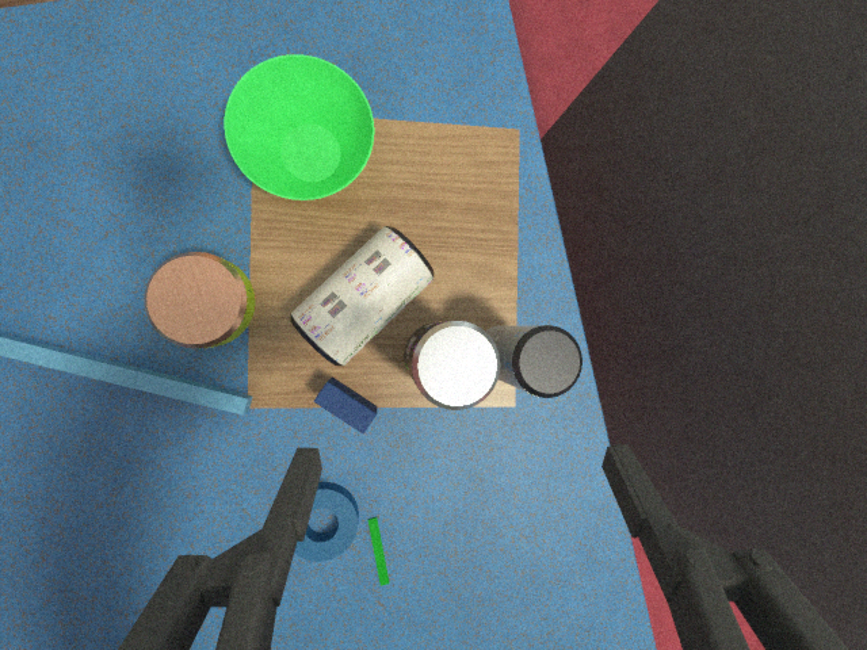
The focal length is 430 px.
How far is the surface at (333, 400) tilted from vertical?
90 deg

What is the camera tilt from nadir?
7 deg

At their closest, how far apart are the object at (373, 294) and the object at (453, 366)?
2.4 cm

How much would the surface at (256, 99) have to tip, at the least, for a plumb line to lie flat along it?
29 deg

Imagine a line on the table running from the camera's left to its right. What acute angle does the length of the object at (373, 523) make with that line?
79 deg

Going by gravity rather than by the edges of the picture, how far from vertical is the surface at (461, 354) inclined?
90 deg

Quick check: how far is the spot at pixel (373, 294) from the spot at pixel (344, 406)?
10.4 cm

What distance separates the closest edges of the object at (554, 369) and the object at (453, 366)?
0.6 cm

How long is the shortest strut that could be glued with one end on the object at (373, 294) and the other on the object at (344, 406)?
1.5 cm

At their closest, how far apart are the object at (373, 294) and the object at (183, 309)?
4.0 cm

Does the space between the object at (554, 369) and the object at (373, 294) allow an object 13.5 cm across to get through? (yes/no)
No

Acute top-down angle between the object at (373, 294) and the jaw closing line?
44 deg

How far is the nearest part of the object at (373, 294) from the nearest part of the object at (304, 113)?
4.6 cm

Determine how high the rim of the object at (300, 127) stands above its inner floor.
5.4 cm

